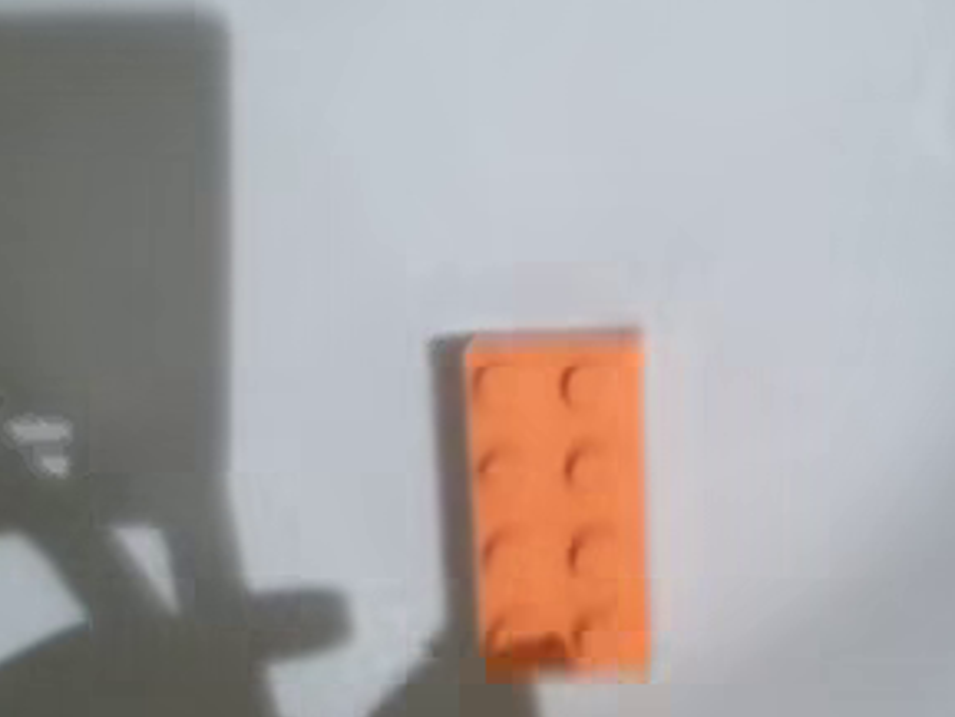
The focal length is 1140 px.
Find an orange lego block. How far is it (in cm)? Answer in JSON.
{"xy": [556, 503], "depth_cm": 11.7}
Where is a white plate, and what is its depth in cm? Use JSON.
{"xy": [953, 18], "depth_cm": 12.1}
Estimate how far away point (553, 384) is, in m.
0.115
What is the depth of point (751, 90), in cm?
12.5
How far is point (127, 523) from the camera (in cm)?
13.0
